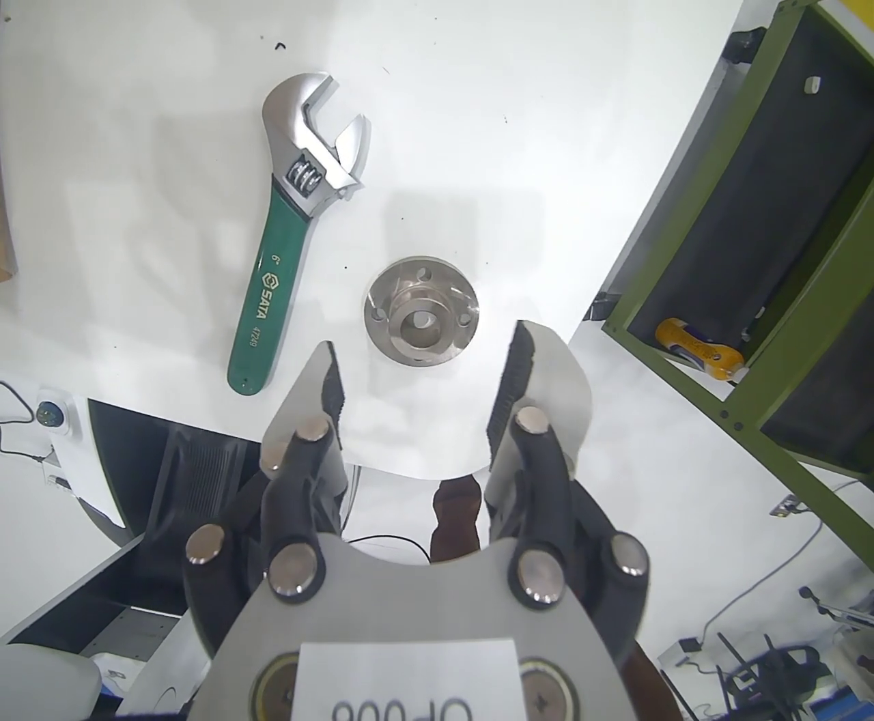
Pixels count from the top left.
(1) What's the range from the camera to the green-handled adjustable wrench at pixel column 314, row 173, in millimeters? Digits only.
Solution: 129
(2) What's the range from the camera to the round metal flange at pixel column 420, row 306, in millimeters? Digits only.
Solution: 150
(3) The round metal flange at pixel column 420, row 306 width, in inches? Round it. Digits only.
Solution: 2
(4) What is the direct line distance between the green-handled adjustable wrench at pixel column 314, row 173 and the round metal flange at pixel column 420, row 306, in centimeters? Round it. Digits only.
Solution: 7
